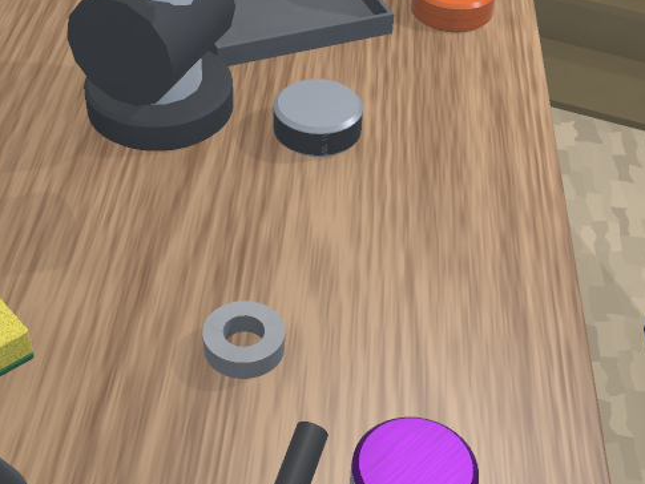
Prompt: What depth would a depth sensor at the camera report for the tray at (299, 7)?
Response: Roughly 116 centimetres.

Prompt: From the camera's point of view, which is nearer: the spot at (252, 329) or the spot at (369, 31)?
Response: The spot at (252, 329).

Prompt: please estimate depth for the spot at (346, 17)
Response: Roughly 115 centimetres.

